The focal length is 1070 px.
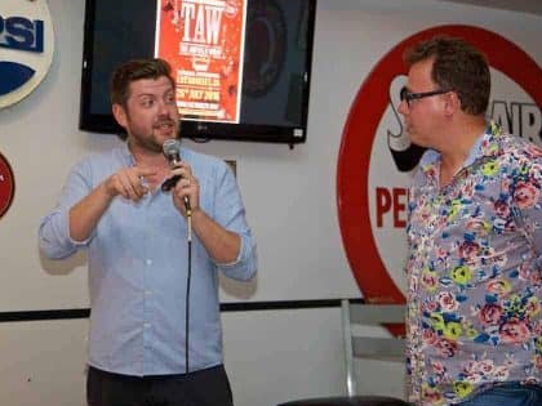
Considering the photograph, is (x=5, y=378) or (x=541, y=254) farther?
(x=5, y=378)

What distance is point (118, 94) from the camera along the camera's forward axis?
3121mm

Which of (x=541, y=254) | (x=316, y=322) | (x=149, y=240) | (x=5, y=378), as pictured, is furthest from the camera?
(x=316, y=322)

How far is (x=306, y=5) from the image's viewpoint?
4474 mm

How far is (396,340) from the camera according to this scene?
4.55m

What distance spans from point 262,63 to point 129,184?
5.80 feet

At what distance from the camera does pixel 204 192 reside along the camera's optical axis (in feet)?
10.0

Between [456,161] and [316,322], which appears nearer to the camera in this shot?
[456,161]

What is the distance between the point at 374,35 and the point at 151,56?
1.29 metres

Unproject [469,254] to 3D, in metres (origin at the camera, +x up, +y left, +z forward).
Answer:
(-0.12, -0.46, 2.46)

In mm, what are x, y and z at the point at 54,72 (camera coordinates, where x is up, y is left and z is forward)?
(499, 827, 4108)

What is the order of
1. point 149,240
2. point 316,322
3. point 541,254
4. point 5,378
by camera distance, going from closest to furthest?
1. point 541,254
2. point 149,240
3. point 5,378
4. point 316,322

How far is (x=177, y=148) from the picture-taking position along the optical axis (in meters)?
2.89

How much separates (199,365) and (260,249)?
171 centimetres

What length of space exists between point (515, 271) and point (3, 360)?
7.13ft

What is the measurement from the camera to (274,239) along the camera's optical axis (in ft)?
15.3

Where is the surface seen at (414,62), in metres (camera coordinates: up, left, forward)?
(0.35, -0.35, 2.63)

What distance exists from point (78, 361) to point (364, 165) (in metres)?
1.63

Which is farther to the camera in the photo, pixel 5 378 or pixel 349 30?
pixel 349 30

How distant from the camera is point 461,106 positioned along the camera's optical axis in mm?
2564

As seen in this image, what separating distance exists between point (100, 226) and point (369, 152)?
2.19 m

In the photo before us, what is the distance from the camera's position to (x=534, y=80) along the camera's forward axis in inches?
215

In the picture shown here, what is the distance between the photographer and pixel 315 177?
15.7 feet
